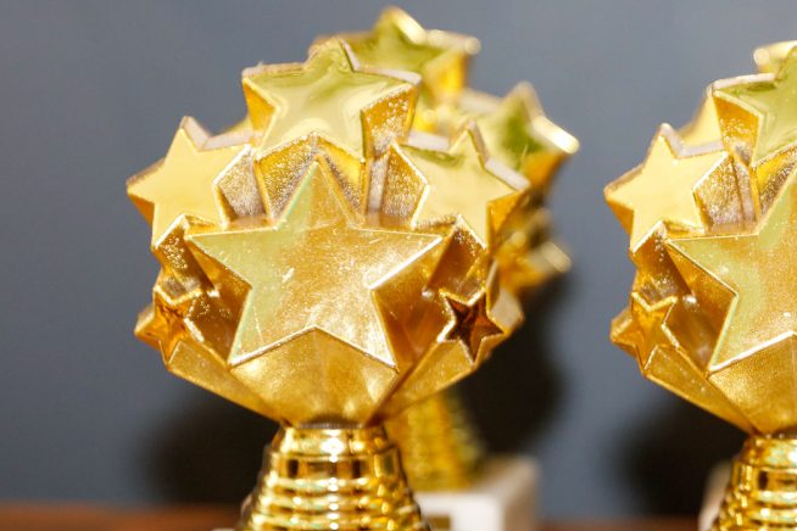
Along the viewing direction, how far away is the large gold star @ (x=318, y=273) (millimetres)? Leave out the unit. 428
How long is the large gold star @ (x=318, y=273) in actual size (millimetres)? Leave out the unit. 33
